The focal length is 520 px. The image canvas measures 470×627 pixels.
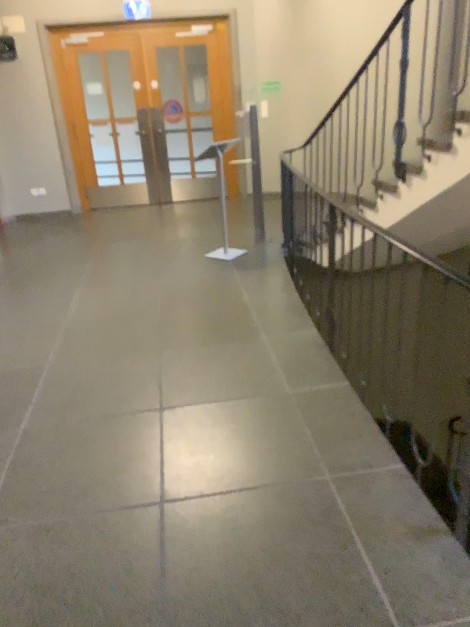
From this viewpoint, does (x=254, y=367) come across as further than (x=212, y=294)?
No

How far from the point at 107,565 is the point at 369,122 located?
3356mm

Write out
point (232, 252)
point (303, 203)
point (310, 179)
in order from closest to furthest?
1. point (303, 203)
2. point (310, 179)
3. point (232, 252)

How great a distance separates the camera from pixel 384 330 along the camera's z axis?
7.32ft

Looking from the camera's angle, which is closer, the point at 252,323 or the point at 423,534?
the point at 423,534

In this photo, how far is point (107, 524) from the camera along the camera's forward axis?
196cm

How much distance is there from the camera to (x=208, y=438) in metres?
2.40

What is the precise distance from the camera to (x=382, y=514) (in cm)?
191

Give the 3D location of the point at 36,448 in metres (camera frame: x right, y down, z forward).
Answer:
(-0.92, 0.66, 2.42)

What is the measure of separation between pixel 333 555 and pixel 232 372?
1322mm

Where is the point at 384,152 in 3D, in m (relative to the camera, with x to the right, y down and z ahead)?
(1.08, -1.11, 3.71)

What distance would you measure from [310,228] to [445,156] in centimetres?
88

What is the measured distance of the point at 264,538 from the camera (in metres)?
1.84

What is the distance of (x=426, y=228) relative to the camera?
364 centimetres

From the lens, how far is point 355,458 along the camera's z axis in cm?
221

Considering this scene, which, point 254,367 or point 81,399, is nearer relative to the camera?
point 81,399

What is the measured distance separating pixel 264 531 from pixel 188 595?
0.35 meters

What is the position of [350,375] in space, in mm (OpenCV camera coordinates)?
(608, 356, 2707)

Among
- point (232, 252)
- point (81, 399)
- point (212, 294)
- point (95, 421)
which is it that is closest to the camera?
point (95, 421)

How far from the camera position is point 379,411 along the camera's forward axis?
92.4 inches

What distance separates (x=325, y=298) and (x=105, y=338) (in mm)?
1473

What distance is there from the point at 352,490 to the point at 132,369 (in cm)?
150

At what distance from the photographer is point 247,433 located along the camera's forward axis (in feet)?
7.93
